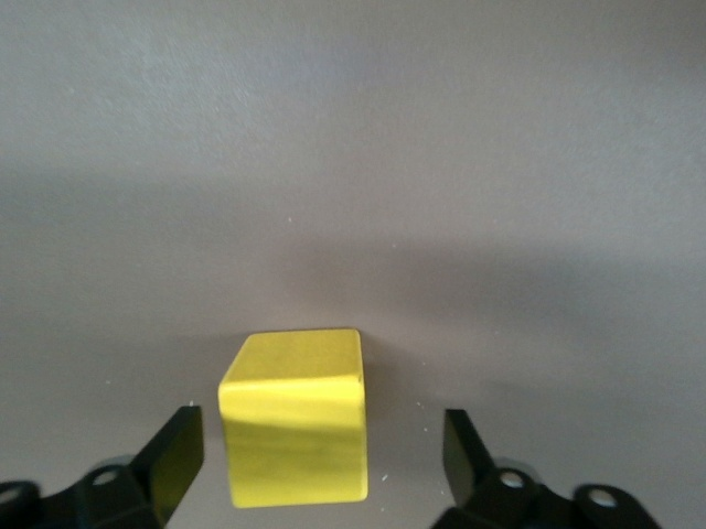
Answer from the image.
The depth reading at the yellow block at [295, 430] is 14.7 cm.
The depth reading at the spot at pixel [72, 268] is 18.8 cm.
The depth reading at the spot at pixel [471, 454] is 11.8 cm.
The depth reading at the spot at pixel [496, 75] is 17.0 cm.
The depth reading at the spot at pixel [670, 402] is 19.7 cm.
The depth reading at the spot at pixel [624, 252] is 18.4 cm.
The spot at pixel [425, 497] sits 20.9 cm from the camera.
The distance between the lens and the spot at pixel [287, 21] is 16.7 cm.
